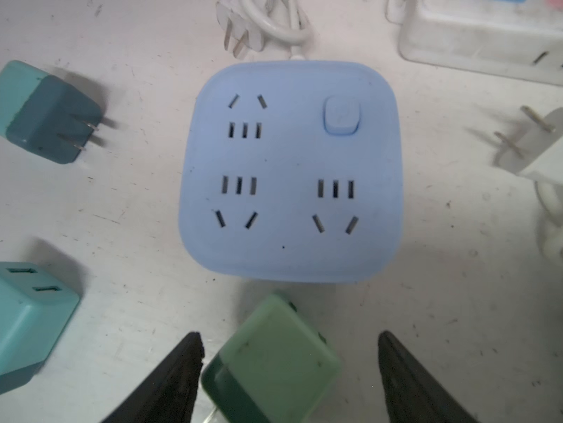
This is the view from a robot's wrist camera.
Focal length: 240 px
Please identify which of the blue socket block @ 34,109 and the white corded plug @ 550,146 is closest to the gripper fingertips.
The white corded plug
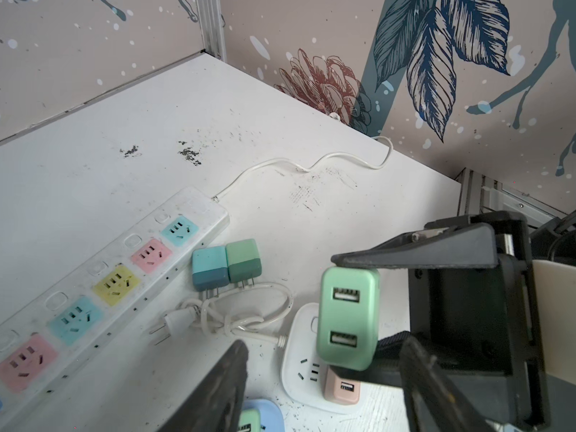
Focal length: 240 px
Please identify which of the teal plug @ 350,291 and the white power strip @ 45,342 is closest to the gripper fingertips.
The teal plug
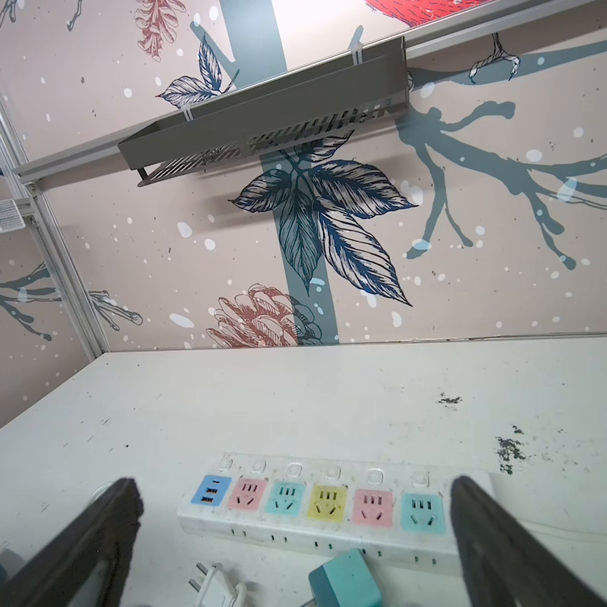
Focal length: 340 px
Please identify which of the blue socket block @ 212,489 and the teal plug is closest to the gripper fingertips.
The teal plug
